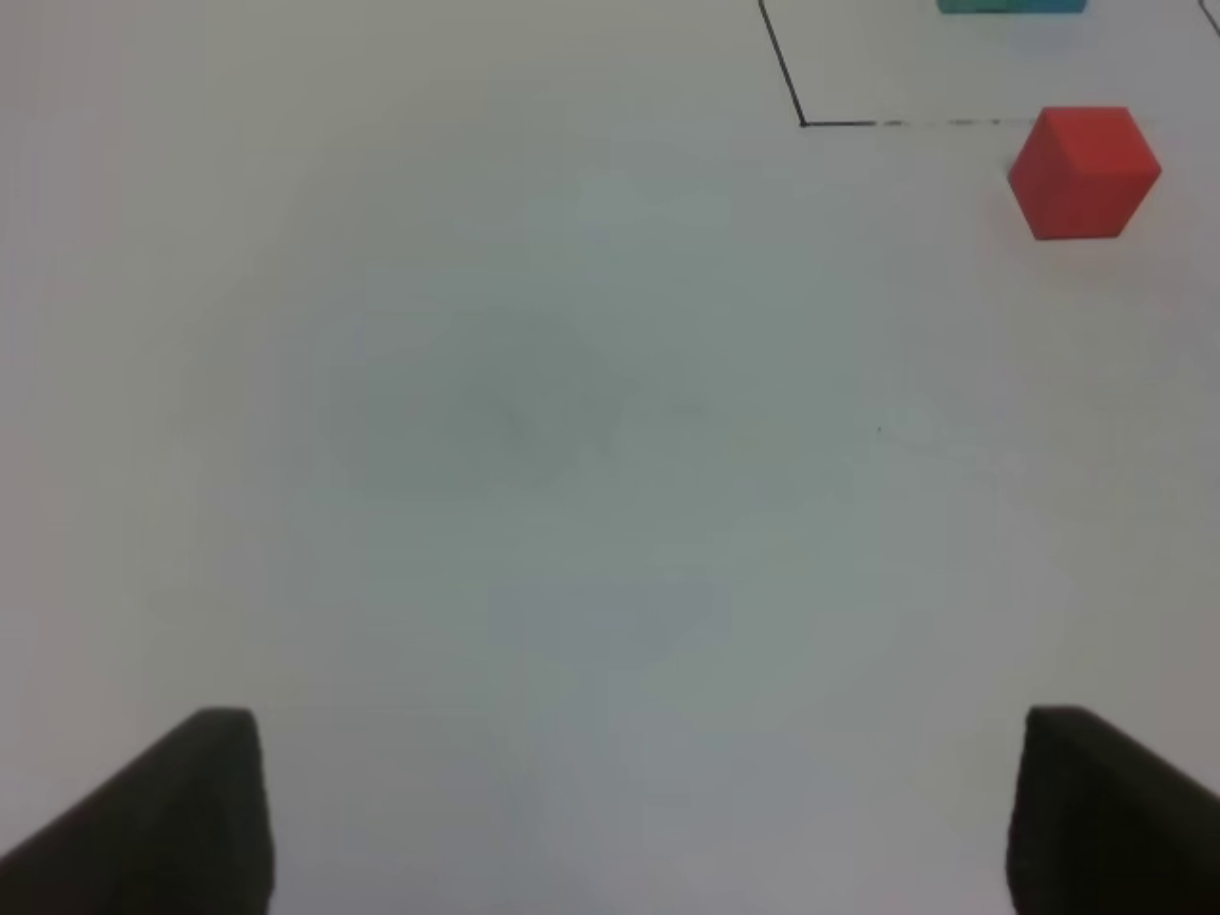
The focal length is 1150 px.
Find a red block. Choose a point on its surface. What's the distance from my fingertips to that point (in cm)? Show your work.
Where the fingertips would meet: pixel (652, 746), depth ≈ 12.4 cm
Red block: pixel (1081, 176), depth ≈ 47.6 cm
Forward = object depth − fingertip depth = 47.6 − 12.4 = 35.2 cm
Right of the fingertips ≈ 18.5 cm
Down from the fingertips ≈ -14.8 cm
Distance = √(forward² + right² + down²) = √(35.2² + 18.5² + (-14.8)²) = 42.4 cm
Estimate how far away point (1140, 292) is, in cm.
49.8
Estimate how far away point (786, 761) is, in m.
0.360
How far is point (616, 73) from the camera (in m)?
0.543
